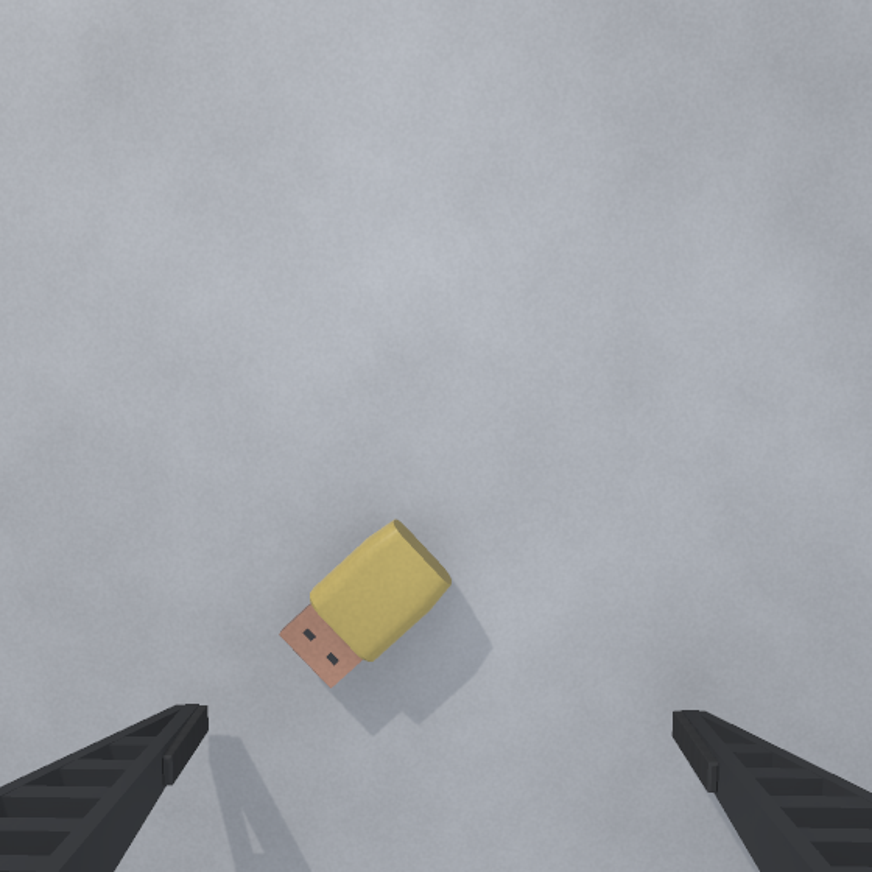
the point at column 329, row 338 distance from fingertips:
75 millimetres
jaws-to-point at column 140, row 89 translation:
left 55 millimetres, up 117 millimetres, forward 6 millimetres
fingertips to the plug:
28 millimetres
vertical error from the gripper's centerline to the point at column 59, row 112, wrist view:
up 113 millimetres
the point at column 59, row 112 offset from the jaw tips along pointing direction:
6 millimetres
